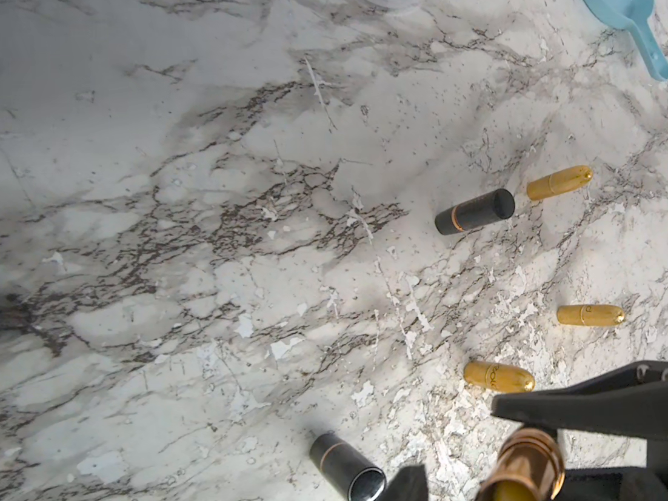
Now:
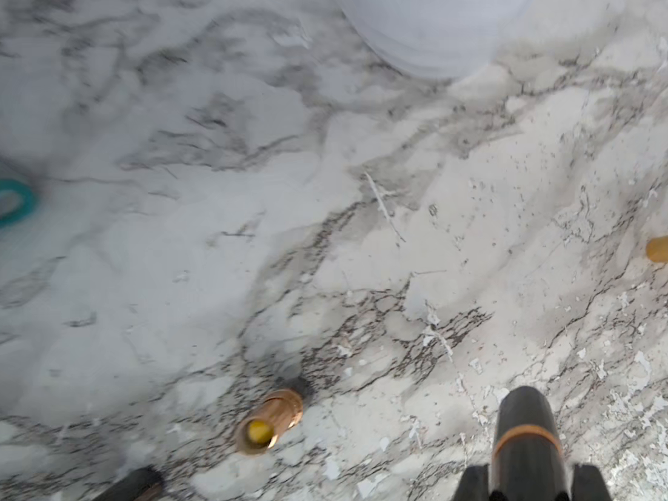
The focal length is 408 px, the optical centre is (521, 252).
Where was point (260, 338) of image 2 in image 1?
[177, 182]
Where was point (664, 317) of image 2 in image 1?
[536, 243]
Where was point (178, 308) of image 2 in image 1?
[78, 128]
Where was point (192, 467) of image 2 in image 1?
[73, 304]
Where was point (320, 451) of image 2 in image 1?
[234, 307]
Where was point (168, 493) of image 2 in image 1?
[34, 330]
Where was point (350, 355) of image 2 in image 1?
[274, 219]
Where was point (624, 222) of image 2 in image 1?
[512, 164]
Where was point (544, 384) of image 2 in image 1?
[448, 278]
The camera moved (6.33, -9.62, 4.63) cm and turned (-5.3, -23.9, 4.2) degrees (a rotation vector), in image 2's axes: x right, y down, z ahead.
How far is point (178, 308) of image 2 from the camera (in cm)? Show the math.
Match in image 1: (78, 128)
Lens distortion: small, but non-square pixels can throw off triangulation
Estimated depth ~ 22.4 cm
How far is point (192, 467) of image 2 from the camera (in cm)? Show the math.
Match in image 1: (73, 304)
Lens distortion: small, but non-square pixels can throw off triangulation
Estimated depth ~ 22.3 cm
